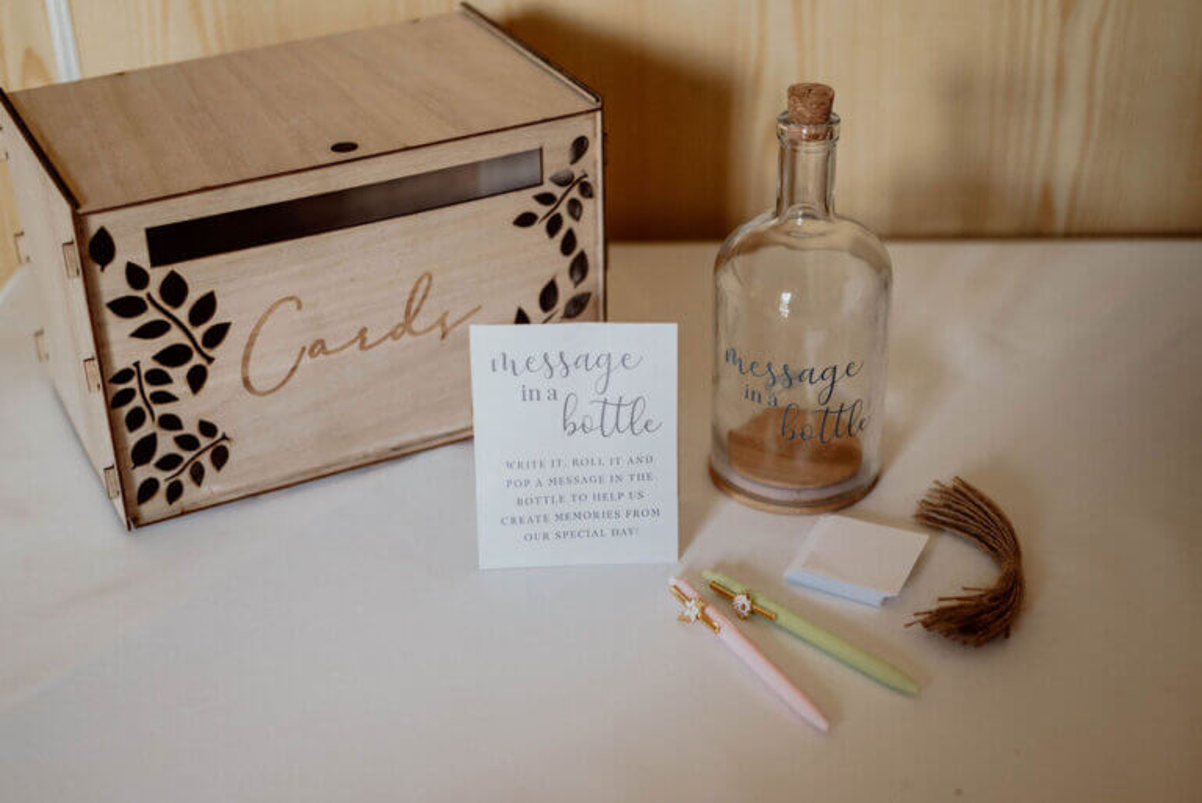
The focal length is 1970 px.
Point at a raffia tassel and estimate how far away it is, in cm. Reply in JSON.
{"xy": [996, 542], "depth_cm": 111.2}
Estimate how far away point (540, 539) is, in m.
1.119
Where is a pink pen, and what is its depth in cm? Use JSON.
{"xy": [747, 653], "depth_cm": 104.0}
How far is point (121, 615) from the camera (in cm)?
109.1
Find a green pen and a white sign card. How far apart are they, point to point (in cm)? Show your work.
Green pen: pixel (809, 633), depth ~ 105.2 cm
White sign card: pixel (575, 443), depth ~ 110.6 cm
Offset across the image ~ 16.1 cm
Depth offset = 110.6 - 105.2 = 5.4 cm
Distance = sqrt(offset across the image**2 + depth offset**2) = sqrt(16.1**2 + 5.4**2) = 17.0 cm
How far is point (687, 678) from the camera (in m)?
1.035
